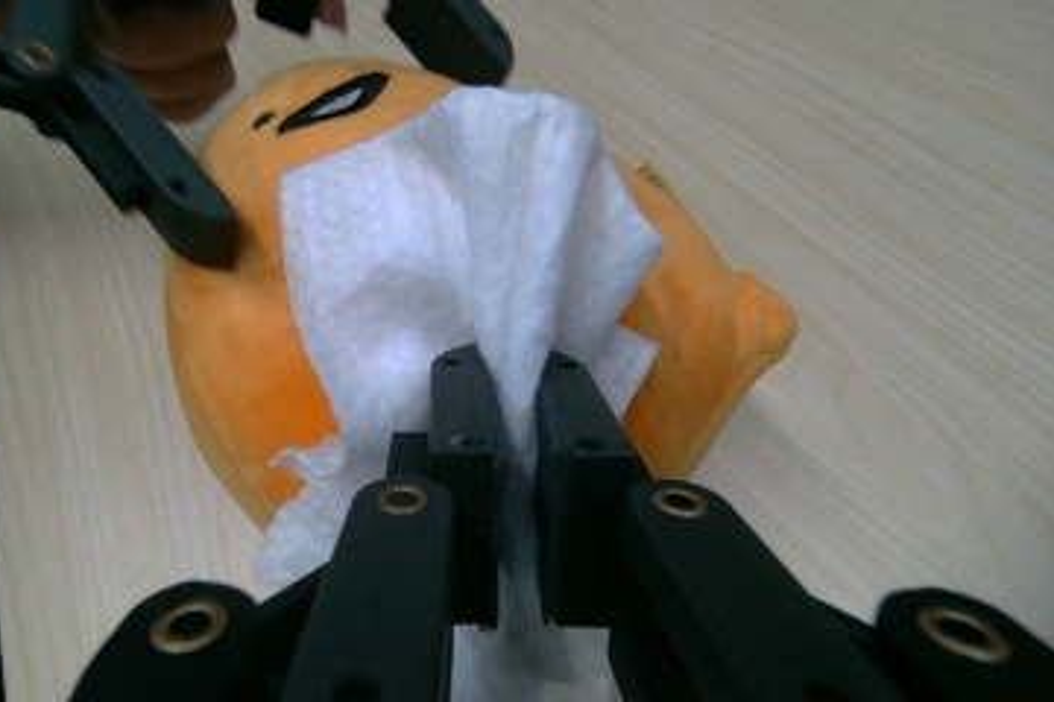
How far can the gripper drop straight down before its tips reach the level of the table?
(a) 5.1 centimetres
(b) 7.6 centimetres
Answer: (b)
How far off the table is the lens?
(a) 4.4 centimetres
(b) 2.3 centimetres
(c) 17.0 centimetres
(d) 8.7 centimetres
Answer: (c)
